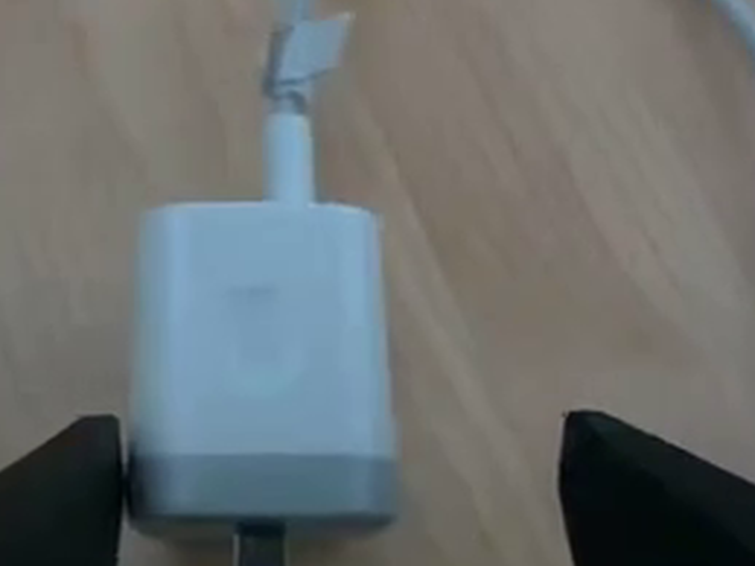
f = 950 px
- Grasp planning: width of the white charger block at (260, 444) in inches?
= 1.2
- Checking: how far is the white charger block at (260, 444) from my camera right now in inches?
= 4.4
